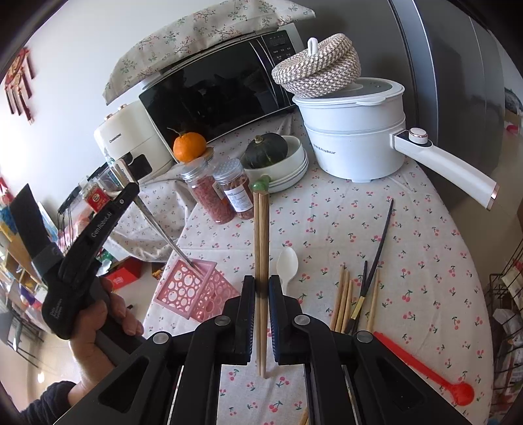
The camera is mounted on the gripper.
Is the white spoon at pixel <287, 260> more than 2 cm in width?

Yes.

How far is the white spoon at pixel <287, 260> from me, looking through this camera? A rough figure will do.

Depth: 31 cm.

Depth of the pink perforated basket at pixel <188, 296> from the viewer? A rough figure will do.

That's 28 cm.

need distance the white spoon at pixel <287, 260> to the pink perforated basket at pixel <188, 296>
A rough figure will do.

I get 16 cm.

